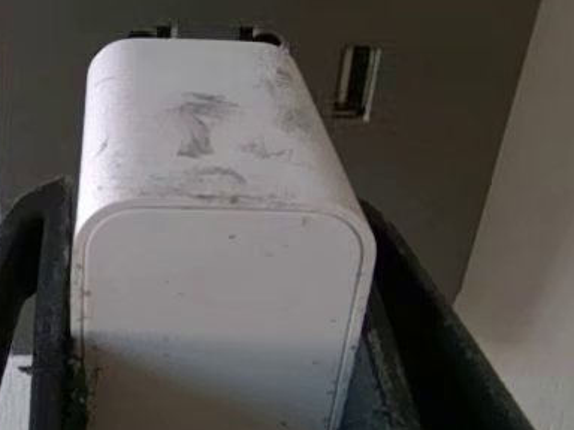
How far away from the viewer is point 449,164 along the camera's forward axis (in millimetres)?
176

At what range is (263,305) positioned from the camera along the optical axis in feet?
0.31

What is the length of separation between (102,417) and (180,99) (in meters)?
0.04

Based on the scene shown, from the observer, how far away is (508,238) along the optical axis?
19.6 centimetres

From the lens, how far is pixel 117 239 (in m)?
0.09

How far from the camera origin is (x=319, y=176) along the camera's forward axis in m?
0.10

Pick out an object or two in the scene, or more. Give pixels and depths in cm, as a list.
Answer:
- adapter (218, 333): 9.5 cm
- socket (438, 96): 16.9 cm

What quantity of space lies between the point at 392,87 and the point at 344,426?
7.9 cm

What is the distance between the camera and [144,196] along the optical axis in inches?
3.45

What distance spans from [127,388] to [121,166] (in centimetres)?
2.3

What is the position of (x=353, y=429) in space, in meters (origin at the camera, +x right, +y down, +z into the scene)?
(0.006, 0.021, 0.097)

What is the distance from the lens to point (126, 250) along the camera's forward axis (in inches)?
3.50

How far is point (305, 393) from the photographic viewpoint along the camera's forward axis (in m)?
0.10

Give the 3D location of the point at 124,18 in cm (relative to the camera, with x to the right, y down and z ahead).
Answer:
(-2.6, -3.1, 15.2)
